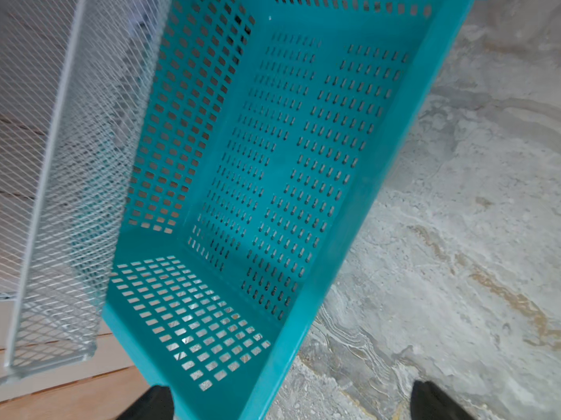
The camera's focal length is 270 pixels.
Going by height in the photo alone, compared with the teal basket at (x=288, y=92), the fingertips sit lower.
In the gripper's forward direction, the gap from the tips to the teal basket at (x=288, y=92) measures 25.0 centimetres.
